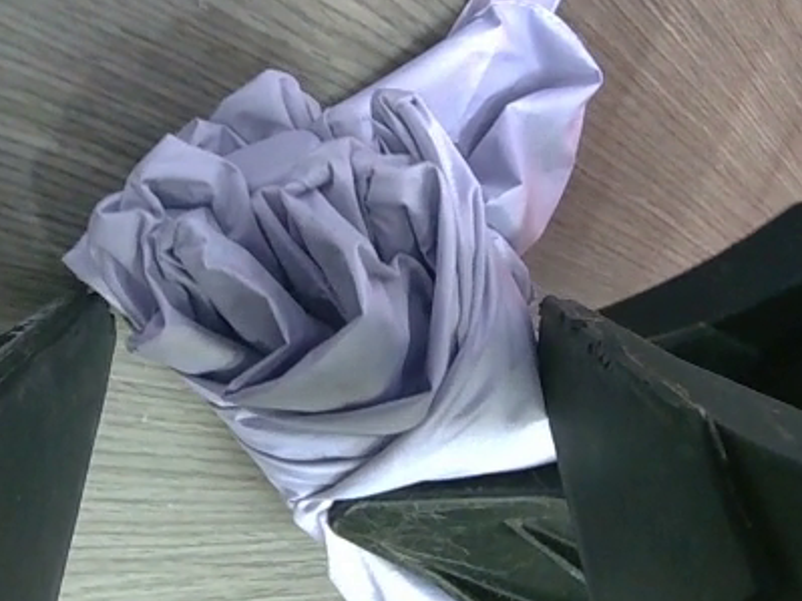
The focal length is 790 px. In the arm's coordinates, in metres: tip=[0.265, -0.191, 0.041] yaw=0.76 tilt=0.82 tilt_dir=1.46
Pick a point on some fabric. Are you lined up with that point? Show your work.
Fabric: pixel (312, 258)
Where the gripper would land if lowered straight down: (322, 317)
Error right in the picture ≈ -0.007 m
Error up in the picture ≈ 0.017 m
Picture right, in the arm's axes = (cos(yaw), sin(yaw)) = (cos(0.76), sin(0.76)) = (0.725, 0.689)
Picture up, in the arm's axes = (-sin(yaw), cos(yaw)) = (-0.689, 0.725)
Move = error right × picture right + error up × picture up = -0.007 × (0.725, 0.689) + 0.017 × (-0.689, 0.725) = (-0.017, 0.008) m
New position = tip + move = (0.265, -0.191) + (-0.017, 0.008) = (0.248, -0.183) m
Length of the move = √((-0.017)² + 0.008²) = 0.019 m
Lined up (within 0.02 m)? 0.019 < 0.02, so yes
